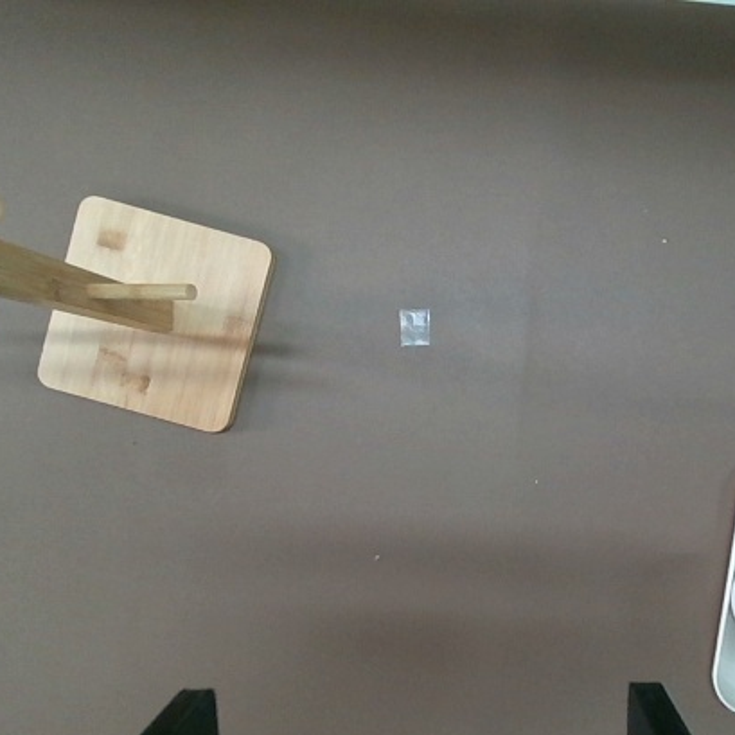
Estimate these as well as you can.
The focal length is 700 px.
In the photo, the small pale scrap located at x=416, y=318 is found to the left of the gripper.
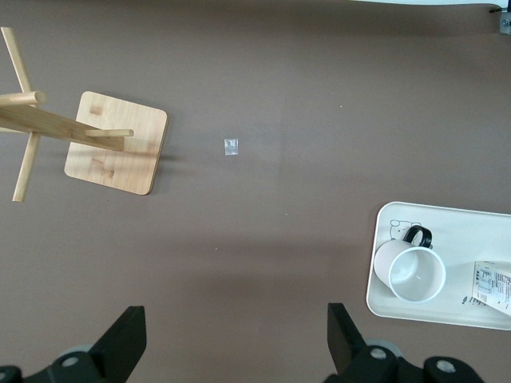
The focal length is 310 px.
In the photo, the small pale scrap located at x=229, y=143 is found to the left of the gripper.
